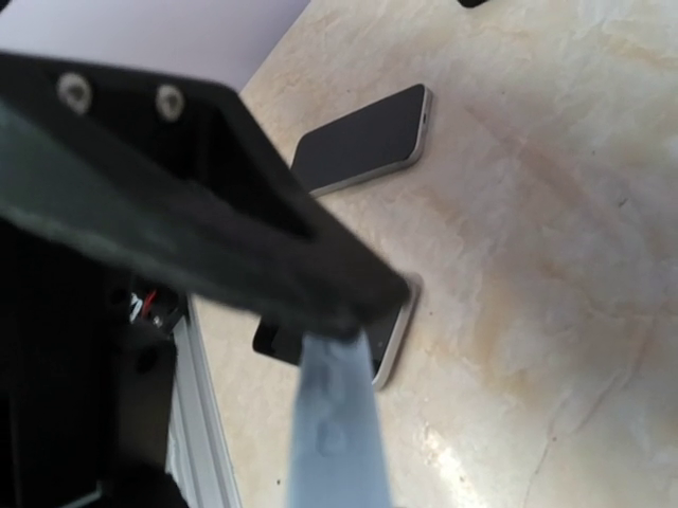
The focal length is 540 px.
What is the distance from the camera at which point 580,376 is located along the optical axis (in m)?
0.221

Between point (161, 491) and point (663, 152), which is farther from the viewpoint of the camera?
point (663, 152)

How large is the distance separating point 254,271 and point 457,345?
0.231 meters

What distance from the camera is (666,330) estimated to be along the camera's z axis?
20.0cm

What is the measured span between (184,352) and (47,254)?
41.4 cm

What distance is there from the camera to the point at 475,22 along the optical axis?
0.386 meters

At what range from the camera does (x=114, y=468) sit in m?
0.136

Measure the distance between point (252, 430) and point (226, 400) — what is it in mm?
51

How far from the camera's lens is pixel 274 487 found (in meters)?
0.332

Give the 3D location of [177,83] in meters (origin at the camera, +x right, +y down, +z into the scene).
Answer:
(-0.031, -0.034, 0.102)

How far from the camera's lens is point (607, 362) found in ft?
0.703

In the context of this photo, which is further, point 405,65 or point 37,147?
point 405,65

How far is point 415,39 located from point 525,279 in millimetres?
264

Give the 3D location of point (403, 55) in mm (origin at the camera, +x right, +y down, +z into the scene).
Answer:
(59, -169, 442)

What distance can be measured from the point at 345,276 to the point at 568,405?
194 mm

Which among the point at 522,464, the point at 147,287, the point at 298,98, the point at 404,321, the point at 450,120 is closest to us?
the point at 522,464

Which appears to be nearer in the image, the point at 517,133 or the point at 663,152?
the point at 663,152

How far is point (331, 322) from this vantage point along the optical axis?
0.063m

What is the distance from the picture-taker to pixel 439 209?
33.2cm

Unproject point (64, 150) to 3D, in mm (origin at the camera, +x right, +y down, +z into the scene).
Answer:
(-36, -14, 66)

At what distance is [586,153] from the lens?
10.47 inches

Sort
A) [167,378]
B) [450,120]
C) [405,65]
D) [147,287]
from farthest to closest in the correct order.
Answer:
1. [147,287]
2. [405,65]
3. [450,120]
4. [167,378]

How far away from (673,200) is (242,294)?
0.747 feet
